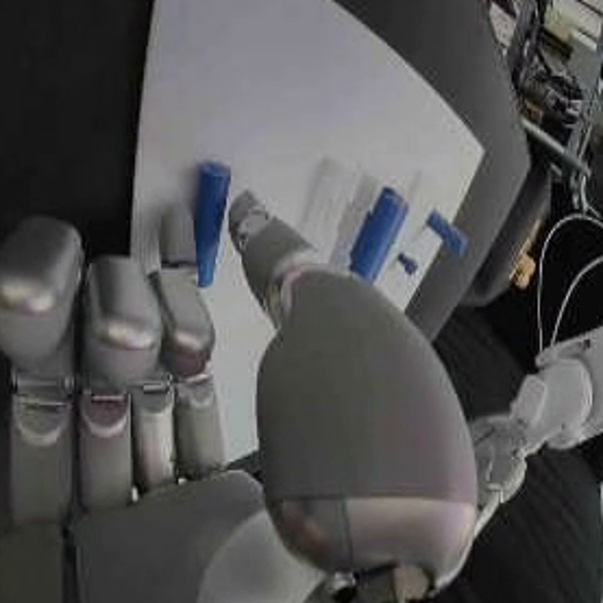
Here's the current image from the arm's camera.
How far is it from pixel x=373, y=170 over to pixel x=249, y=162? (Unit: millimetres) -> 105
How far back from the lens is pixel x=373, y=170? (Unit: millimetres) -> 206
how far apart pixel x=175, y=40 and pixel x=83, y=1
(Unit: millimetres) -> 37
